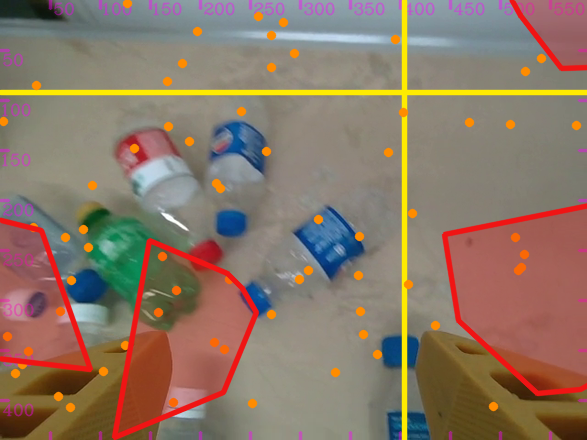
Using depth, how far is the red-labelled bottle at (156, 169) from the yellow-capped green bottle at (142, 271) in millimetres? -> 98 mm
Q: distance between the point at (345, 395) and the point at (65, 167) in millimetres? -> 422 mm
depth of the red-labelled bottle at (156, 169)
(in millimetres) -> 351 mm
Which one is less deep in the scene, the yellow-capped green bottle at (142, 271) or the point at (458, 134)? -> the yellow-capped green bottle at (142, 271)
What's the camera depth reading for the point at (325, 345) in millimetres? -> 326 mm
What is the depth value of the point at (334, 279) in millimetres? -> 349 mm
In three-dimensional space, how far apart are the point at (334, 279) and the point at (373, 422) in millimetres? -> 124 mm
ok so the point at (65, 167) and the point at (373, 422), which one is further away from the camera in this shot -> the point at (65, 167)
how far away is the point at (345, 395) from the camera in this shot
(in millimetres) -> 306 mm
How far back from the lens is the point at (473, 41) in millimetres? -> 459 mm
